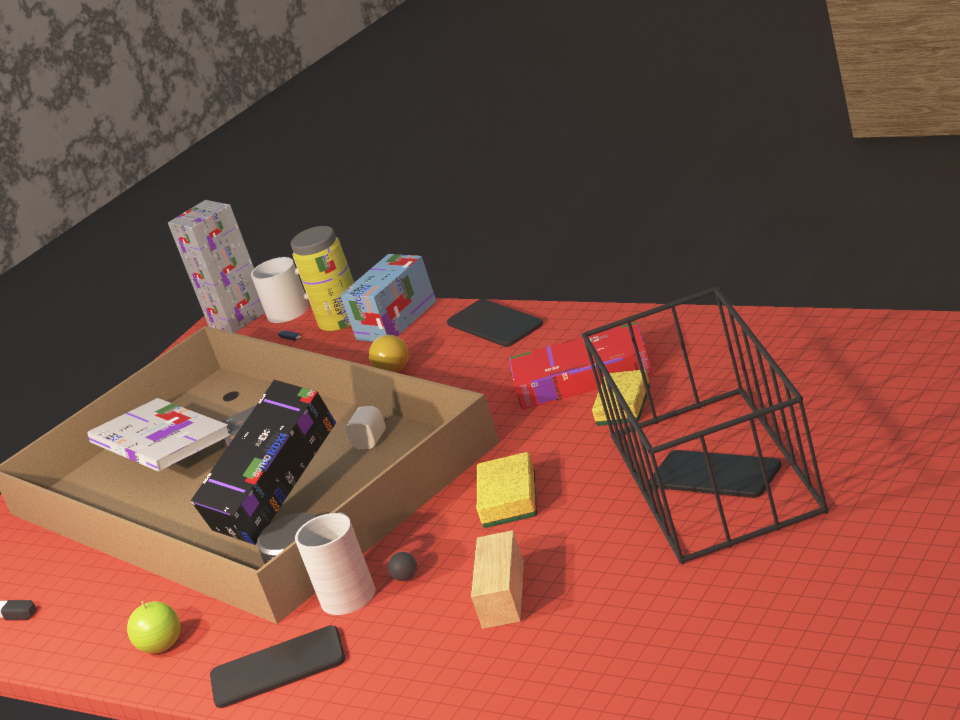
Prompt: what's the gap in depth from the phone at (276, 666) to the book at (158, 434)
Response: roughly 0.46 m

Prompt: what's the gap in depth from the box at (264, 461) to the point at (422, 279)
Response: roughly 0.49 m

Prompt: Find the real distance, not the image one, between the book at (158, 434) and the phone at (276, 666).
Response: roughly 0.56 m

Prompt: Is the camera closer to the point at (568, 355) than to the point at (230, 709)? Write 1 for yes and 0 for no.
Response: 0

